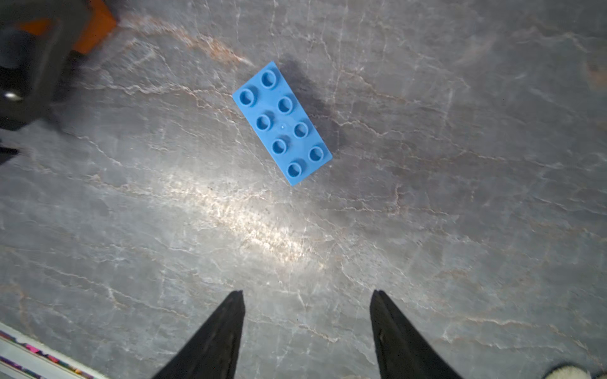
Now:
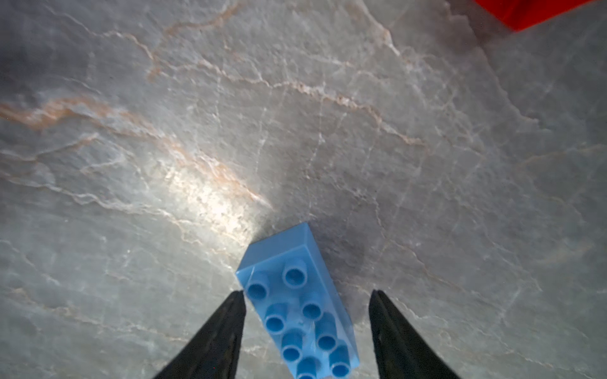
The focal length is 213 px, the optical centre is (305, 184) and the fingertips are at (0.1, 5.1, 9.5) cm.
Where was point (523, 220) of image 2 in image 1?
[435, 29]
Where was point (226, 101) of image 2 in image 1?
out of view
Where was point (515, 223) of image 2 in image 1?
[429, 33]
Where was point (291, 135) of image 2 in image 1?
[256, 6]
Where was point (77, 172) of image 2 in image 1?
[126, 70]
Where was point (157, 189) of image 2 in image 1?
[176, 70]
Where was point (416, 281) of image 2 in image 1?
[369, 101]
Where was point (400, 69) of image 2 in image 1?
out of view
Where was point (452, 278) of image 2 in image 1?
[396, 92]
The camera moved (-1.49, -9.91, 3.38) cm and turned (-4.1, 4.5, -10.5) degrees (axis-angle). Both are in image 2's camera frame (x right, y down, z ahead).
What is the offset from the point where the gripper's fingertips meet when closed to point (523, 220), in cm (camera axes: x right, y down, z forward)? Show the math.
Match in image 1: (435, 29)
Lens distortion: small, but non-square pixels can throw off triangulation
Estimated depth ≈ 9.8 cm
Right of the camera = (x − centre x) × depth ÷ focal length = (523 − 305) × 9.8 ÷ 213 = 10.0 cm
Down from the camera = (y − centre y) × depth ÷ focal length = (220 − 184) × 9.8 ÷ 213 = 1.7 cm
From the fingertips = (right, down, depth) − fingertips = (10.0, 1.7, 9.8) − (0.1, 5.1, 9.5) = (9.9, -3.4, 0.3) cm
Between the fingers? no
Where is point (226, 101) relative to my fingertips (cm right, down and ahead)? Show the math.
Match in image 1: out of view, so can't triangulate
Estimated depth ≈ 8.6 cm
Right of the camera ≈ -3.2 cm
Down from the camera ≈ -3.1 cm
From the fingertips = (right, down, depth) − fingertips = (-3.2, -3.1, 8.6) − (0.1, 5.1, 9.5) = (-3.3, -8.2, -0.9) cm
Between the fingers? no
